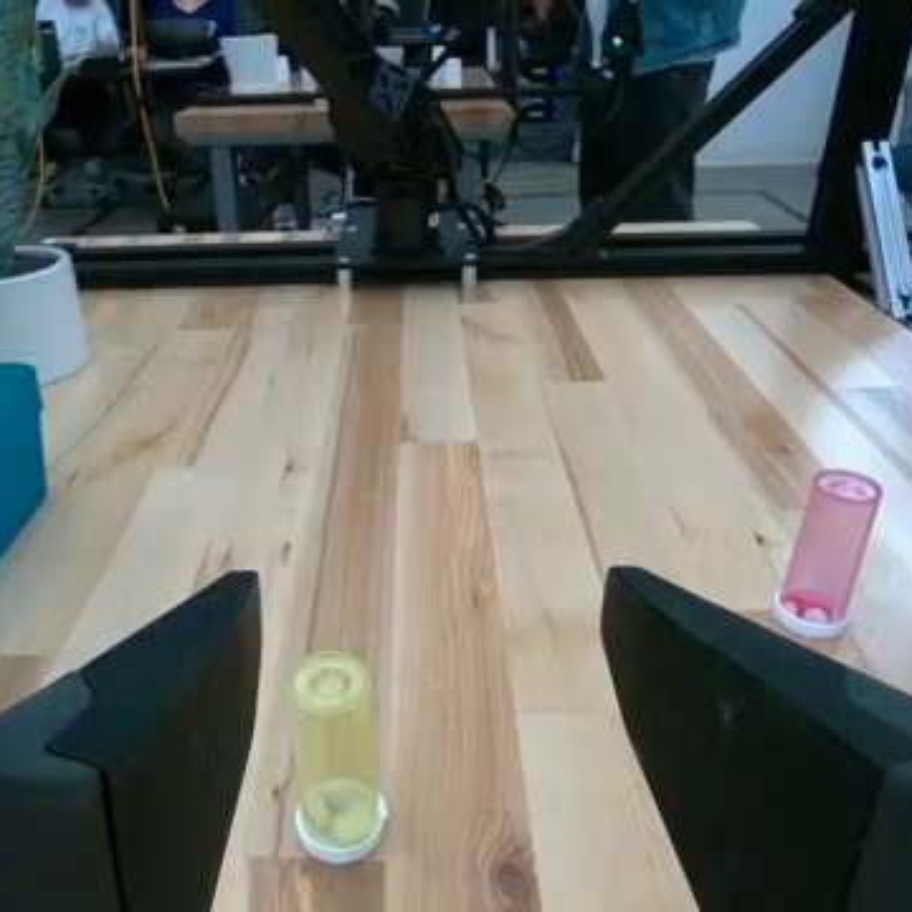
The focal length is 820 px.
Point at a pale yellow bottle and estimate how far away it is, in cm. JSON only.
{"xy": [340, 814], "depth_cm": 23.8}
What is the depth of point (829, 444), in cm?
45.8
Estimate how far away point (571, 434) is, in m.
0.48
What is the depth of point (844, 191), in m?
0.69
